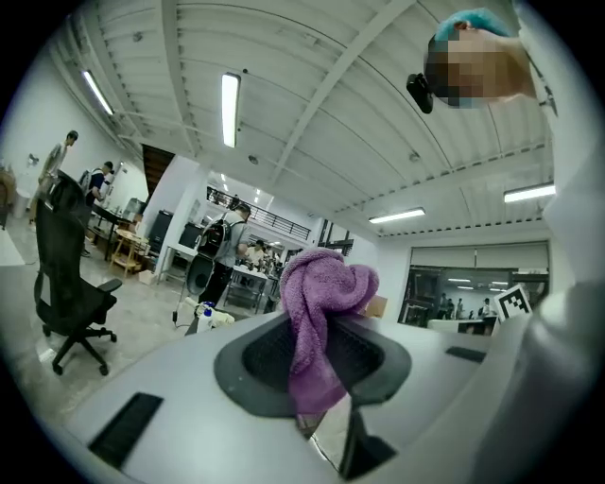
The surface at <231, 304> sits 99.4 inches from the camera.
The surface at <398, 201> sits 91.9 inches from the camera.
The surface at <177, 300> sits 68.5 inches from the camera.
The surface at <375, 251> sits 175.8 inches from the camera.
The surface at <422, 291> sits 119.5 inches from the camera.
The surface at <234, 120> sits 52.3 inches from the camera.
